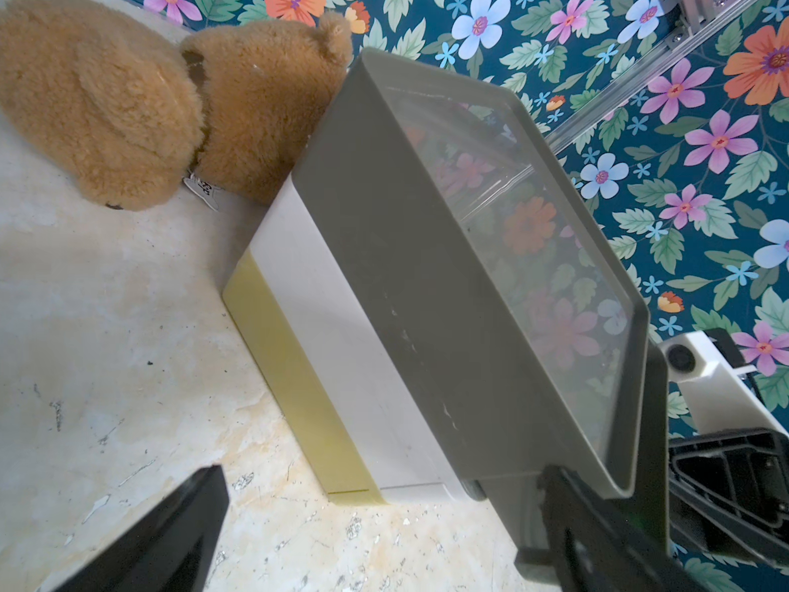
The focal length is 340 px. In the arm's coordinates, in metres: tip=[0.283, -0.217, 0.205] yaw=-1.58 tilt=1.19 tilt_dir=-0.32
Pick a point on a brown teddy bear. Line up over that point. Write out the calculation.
Brown teddy bear: pixel (132, 108)
Where the gripper would land: (212, 518)
Offset right in the picture: about -0.122 m
Offset up in the picture: about 0.177 m
Picture right, in the arm's axes = (cos(yaw), sin(yaw)) = (cos(-1.58), sin(-1.58)) = (-0.009, -1.000)
Picture up, in the arm's axes = (-sin(yaw), cos(yaw)) = (1.000, -0.009)
Move = offset right * picture right + offset up * picture up = -0.122 * (-0.009, -1.000) + 0.177 * (1.000, -0.009) = (0.178, 0.120) m
New position = tip + move = (0.283, -0.217) + (0.178, 0.120) = (0.461, -0.097) m
Distance to move = sqrt(0.178^2 + 0.120^2) = 0.215 m
Lined up already (within 0.02 m)? 0.215 >= 0.02, so no
